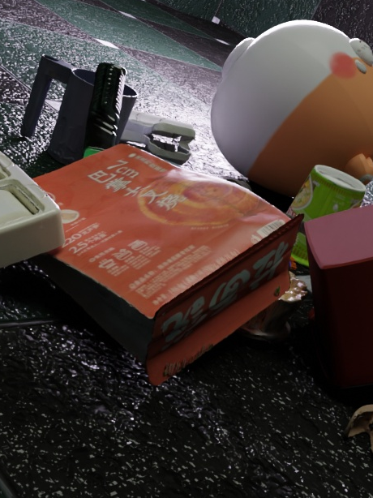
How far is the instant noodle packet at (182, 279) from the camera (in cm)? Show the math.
Endpoints: (75, 162), (239, 328)
True size ~ 19.0 cm
Apparent size = sqrt((239 - 75)**2 + (328 - 162)**2) = 233 px
Focal length ~ 740 px
Depth = focal length * true size / apparent size = 740 * 19.0 / 233 = 60.3 cm
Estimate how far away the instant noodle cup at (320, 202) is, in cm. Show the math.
Endpoints: (345, 172), (292, 259)
True size ~ 12.5 cm
Apparent size = sqrt((345 - 292)**2 + (259 - 172)**2) = 102 px
Depth = focal length * true size / apparent size = 740 * 12.5 / 102 = 90.7 cm
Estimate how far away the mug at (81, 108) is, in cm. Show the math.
Endpoints: (28, 99), (122, 132)
True size ~ 12.0 cm
Apparent size = sqrt((122 - 28)**2 + (132 - 99)**2) = 100 px
Depth = focal length * true size / apparent size = 740 * 12.0 / 100 = 88.8 cm
